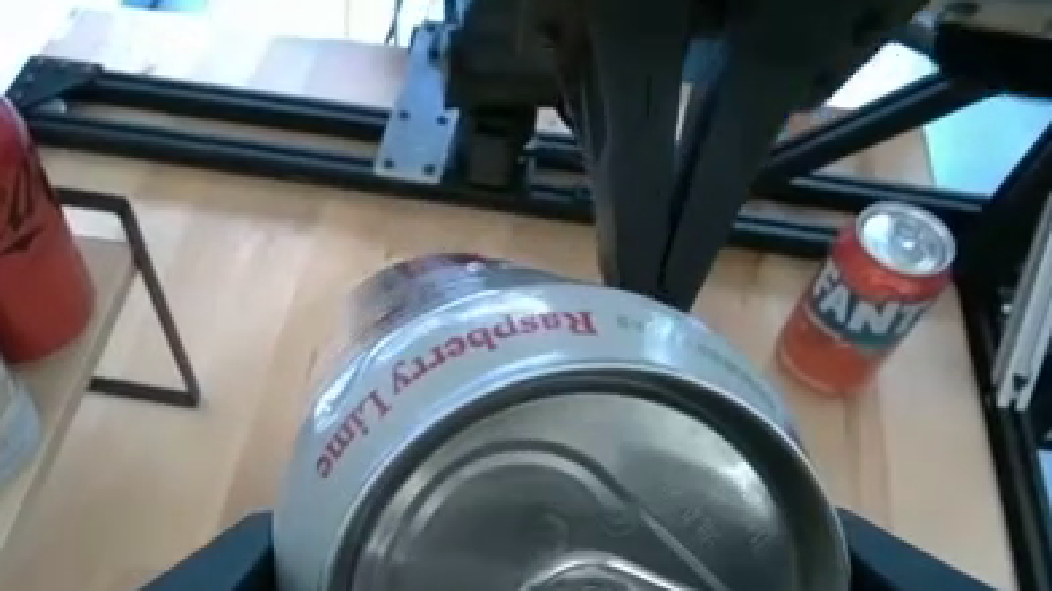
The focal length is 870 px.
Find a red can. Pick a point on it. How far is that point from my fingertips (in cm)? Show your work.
Where the fingertips would meet: at (512, 548), depth ≈ 11.0 cm
Red can: at (868, 296), depth ≈ 49.3 cm
Forward = object depth - fingertip depth = 49.3 - 11.0 = 38.3 cm
Right of the fingertips ≈ 23.9 cm
Down from the fingertips ≈ -7.6 cm
Straight-line distance = √(forward² + right² + down²) = √(38.3² + 23.9² + (-7.6)²) = 45.8 cm
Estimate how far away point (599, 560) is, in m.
0.08
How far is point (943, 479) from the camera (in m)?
0.55
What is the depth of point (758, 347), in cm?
59.5
